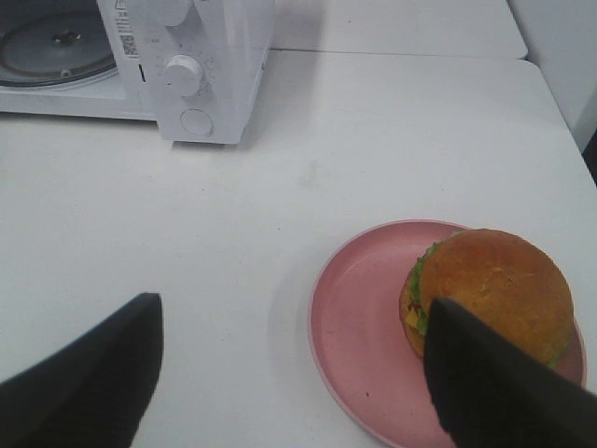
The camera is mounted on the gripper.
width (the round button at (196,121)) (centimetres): 3.5
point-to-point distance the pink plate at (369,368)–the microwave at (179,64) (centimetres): 32.1
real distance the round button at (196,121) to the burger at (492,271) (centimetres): 34.9
